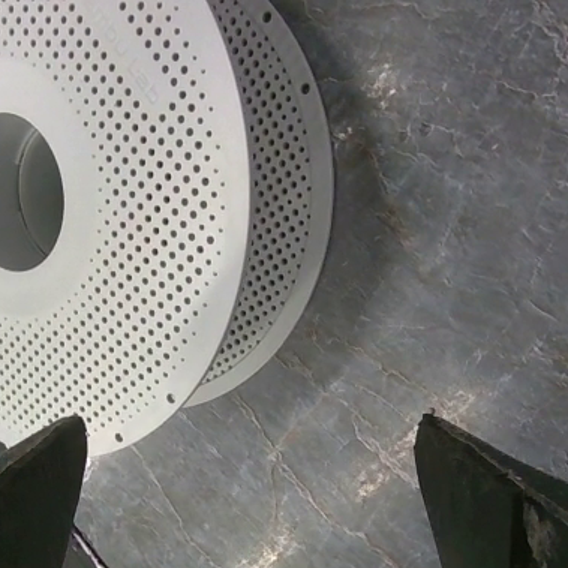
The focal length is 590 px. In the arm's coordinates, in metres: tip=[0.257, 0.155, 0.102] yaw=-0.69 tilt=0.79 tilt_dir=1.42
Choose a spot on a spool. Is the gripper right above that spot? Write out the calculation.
Spool: at (87, 180)
Spot straight below the gripper: (359, 359)
Gap right in the image ≈ -0.071 m
Gap up in the image ≈ 0.066 m
Image right, in the arm's axes = (cos(yaw), sin(yaw)) = (cos(-0.69), sin(-0.69)) = (0.771, -0.637)
Image up, in the arm's axes = (-sin(yaw), cos(yaw)) = (0.637, 0.771)
Move = gap right · image right + gap up · image up = -0.071 · (0.771, -0.637) + 0.066 · (0.637, 0.771) = (-0.013, 0.096) m
Goal = tip + move = (0.257, 0.155) + (-0.013, 0.096) = (0.244, 0.251) m
Distance to move = √((-0.013)² + 0.096²) = 0.097 m
Lined up (within 0.02 m)? 0.097 ≥ 0.02, so no
